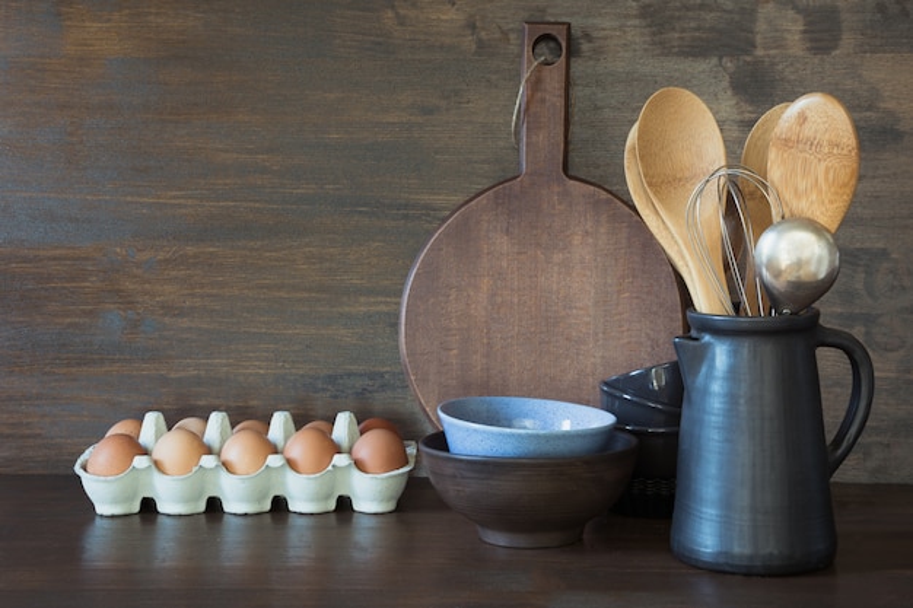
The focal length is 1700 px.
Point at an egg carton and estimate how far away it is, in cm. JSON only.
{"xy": [251, 484], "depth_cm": 127.9}
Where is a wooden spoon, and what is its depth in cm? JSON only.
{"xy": [677, 175], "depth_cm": 125.1}
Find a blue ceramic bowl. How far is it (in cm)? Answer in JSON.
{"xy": [524, 427], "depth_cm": 128.6}
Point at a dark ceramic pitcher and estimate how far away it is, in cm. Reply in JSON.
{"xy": [762, 443], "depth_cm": 113.9}
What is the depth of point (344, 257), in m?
1.428
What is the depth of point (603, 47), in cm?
142.3
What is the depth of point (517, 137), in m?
1.420
